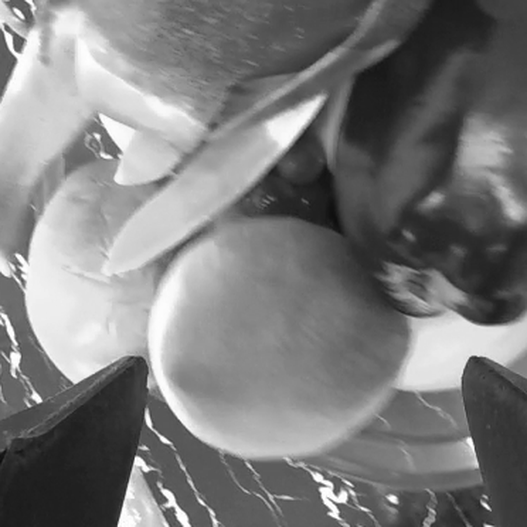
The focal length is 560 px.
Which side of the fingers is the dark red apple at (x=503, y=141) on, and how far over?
right: 1.6 inches
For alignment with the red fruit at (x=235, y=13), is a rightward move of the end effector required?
no
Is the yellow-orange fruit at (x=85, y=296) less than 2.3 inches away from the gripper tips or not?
no
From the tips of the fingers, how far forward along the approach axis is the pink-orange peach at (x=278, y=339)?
0.2 inches
